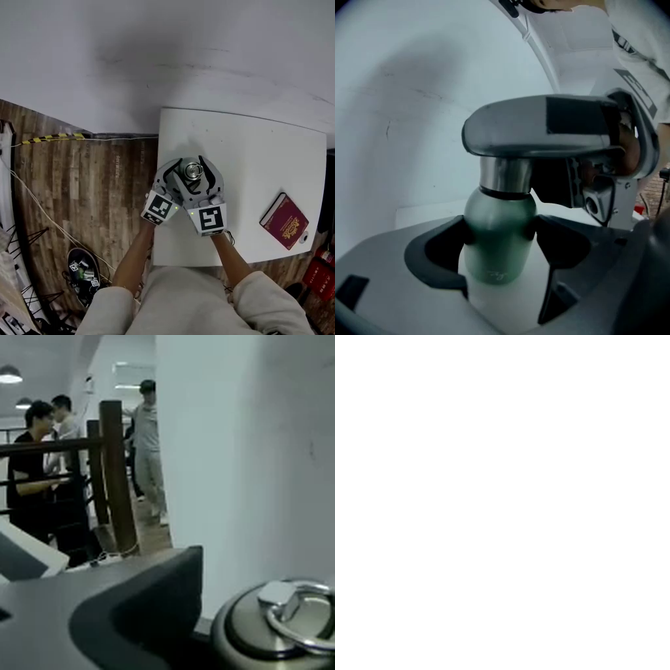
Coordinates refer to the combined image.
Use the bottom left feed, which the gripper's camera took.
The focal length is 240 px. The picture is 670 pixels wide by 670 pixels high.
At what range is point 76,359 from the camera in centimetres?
336.8

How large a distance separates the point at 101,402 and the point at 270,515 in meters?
1.77

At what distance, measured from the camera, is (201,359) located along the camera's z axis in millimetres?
468

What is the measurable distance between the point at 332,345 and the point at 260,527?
0.31m

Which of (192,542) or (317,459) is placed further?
(192,542)

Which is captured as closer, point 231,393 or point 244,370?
point 244,370

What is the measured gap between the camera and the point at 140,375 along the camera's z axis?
14.918 feet

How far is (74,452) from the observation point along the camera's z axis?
187.3 cm

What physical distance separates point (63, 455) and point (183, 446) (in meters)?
1.51

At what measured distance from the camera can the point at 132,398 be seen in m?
4.67

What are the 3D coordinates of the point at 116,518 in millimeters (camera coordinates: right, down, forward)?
(-398, 127, 2079)

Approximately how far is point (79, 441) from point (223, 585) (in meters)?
1.57

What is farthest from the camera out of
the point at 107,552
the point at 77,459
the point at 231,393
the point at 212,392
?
the point at 107,552

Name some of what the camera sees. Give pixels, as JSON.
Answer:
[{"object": "wire ring", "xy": [317, 616]}]

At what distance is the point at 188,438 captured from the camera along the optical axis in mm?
582

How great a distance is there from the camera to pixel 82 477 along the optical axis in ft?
6.43

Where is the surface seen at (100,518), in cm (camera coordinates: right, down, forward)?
(-81.8, 20.4, 325.3)

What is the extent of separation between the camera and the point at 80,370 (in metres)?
3.90
